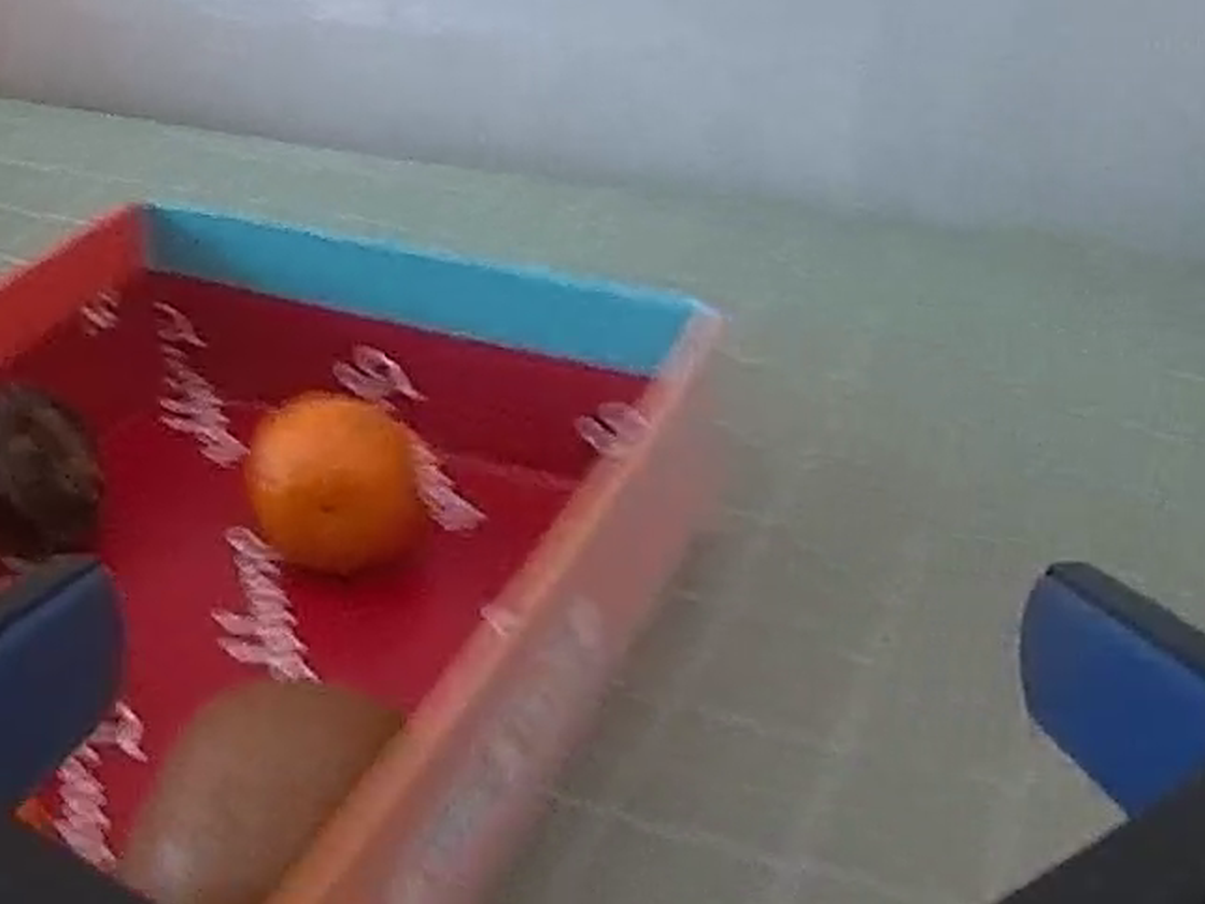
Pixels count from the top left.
Operator: Out of the brown fruit seen at x=260, y=768 and the red box seen at x=552, y=396, which is closer in?
A) the red box B) the brown fruit
Robot: B)
Operator: Can the hand, opened 8 cm, get around the orange seen at x=333, y=490?
A) Yes B) No
Robot: A)
